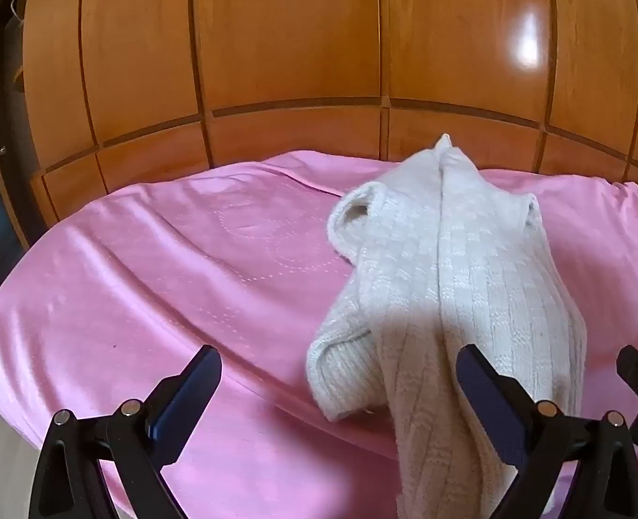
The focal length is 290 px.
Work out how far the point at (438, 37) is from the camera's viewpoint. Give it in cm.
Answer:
The depth is 42.2 cm.
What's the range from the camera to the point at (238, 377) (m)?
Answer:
It's roughly 0.231 m from the lens.
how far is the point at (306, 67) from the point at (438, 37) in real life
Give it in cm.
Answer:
It comes to 28.8 cm.
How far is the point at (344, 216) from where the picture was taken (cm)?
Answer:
38.5 cm.
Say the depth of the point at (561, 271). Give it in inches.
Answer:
It's about 12.5 in away.
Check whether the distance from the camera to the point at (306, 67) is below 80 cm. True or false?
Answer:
true
